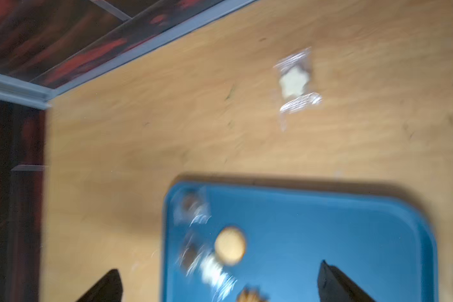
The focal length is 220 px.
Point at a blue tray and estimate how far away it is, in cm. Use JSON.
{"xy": [372, 236], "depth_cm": 20.5}
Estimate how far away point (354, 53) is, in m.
0.23
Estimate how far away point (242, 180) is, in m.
0.28
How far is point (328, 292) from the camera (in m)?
0.09
